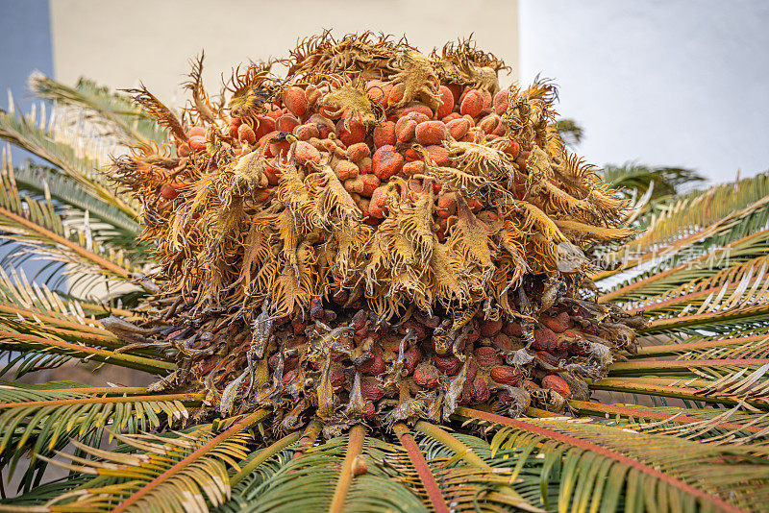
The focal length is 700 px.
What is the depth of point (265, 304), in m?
0.582
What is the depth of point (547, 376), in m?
0.601
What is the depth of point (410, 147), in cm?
59.3
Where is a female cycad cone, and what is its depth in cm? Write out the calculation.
Location: (373, 241)
Endpoints: (111, 172), (642, 322)
Size in the image = sqrt((642 - 111)^2 + (322 - 172)^2) = 552 px
Physical size ≈ 46.0 cm
Depth = focal length * physical size / size in the image = 700 * 46.0 / 552 = 58.3 cm
